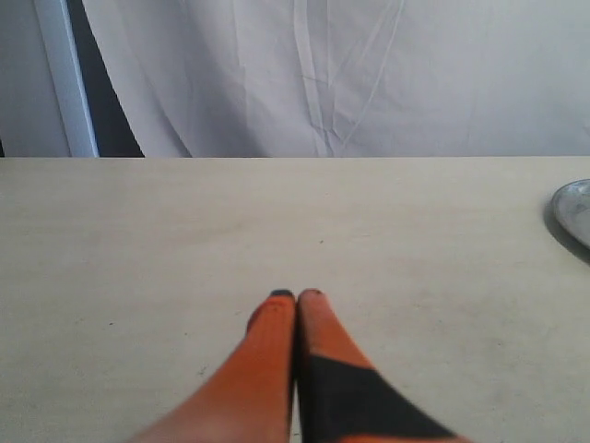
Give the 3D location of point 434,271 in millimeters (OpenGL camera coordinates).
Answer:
(140, -70, -451)

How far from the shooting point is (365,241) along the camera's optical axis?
1.631 feet

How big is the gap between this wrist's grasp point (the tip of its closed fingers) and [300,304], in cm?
1.6

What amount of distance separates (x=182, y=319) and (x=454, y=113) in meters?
0.621

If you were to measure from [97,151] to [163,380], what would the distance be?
2.210 ft

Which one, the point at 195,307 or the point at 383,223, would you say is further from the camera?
the point at 383,223

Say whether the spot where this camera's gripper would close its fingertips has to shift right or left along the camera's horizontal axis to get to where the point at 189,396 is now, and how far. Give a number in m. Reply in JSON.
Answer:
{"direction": "left", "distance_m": 0.074}

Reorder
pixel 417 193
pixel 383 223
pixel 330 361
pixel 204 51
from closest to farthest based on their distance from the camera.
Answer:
pixel 330 361
pixel 383 223
pixel 417 193
pixel 204 51

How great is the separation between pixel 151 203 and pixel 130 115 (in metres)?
0.290

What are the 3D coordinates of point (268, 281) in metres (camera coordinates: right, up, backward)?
(-0.023, -0.076, -0.433)

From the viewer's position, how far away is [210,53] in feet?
2.424

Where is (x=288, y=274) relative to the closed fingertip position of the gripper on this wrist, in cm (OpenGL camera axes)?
(-0.7, -4.0, -32.3)

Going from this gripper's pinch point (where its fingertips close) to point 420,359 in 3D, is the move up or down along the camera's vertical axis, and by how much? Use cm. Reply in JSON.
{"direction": "down", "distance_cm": 9.0}

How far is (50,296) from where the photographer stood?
16.09 inches

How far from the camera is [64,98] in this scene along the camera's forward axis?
2.764ft

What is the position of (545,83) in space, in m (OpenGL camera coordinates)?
(0.433, 0.202, -0.788)

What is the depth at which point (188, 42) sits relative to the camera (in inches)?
28.72

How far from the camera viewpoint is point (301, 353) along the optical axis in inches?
3.78

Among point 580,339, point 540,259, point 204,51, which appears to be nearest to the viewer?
point 580,339

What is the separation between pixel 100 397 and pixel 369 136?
62.8 cm

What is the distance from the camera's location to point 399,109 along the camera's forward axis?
2.626ft

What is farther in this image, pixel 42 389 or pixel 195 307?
pixel 195 307

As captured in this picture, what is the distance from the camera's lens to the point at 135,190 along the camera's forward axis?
1.940 feet

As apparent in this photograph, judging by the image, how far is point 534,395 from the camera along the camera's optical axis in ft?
1.072

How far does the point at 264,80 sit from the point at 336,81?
122mm
